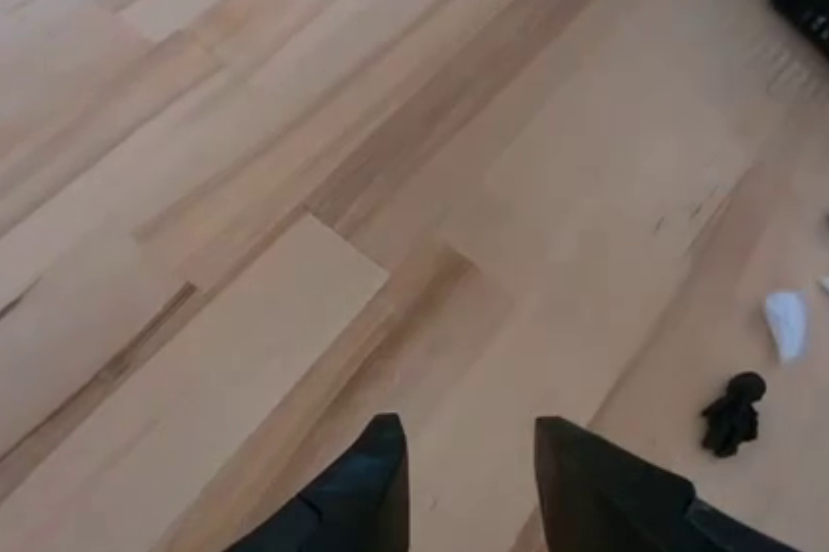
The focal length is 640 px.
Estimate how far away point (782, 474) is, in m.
0.246
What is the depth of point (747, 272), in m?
0.277
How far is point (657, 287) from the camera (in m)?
0.266
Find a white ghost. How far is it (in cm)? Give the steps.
Pixel: (784, 303)
Edges: (780, 291), (797, 358)
Apparent size = √((797 - 780)² + (358 - 291)²) = 69 px
True size ≈ 2.9 cm
Distance = focal length × true size / apparent size = 640 × 2.9 / 69 = 26.9 cm
